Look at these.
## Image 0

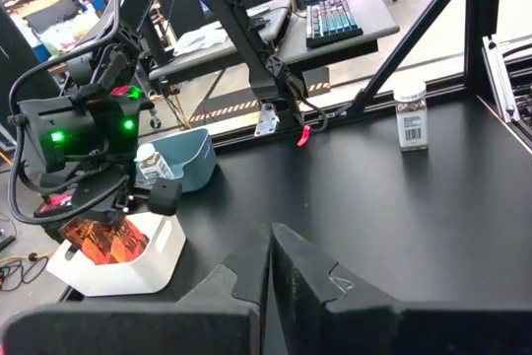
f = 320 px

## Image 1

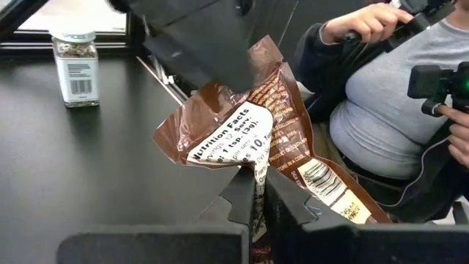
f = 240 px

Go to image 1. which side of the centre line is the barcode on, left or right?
Left
